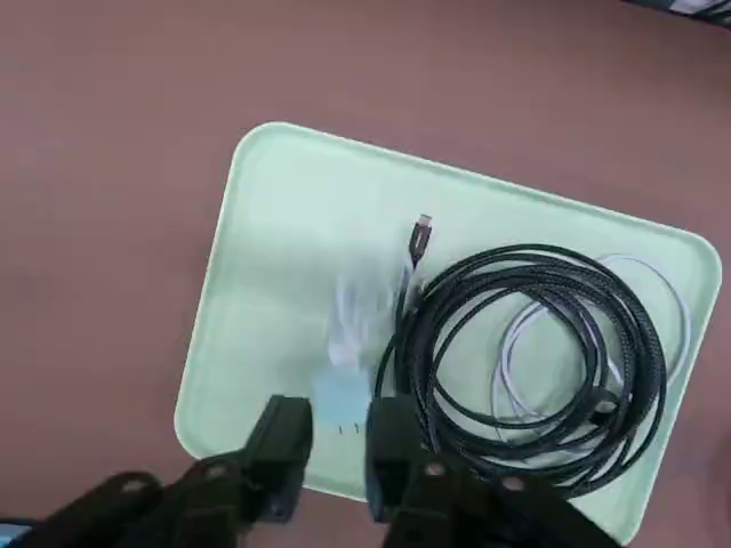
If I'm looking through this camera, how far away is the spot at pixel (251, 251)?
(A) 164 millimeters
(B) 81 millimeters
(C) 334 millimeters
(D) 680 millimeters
(C)
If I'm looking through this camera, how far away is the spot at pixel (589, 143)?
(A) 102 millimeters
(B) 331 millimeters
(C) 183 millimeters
(B)
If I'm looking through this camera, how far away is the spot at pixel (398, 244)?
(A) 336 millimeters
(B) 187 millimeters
(A)
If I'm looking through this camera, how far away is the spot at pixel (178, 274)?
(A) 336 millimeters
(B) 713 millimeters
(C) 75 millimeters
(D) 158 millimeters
(A)
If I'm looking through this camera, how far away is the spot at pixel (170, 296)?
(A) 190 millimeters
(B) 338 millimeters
(B)
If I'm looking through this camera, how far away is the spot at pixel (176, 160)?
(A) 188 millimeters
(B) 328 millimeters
(B)
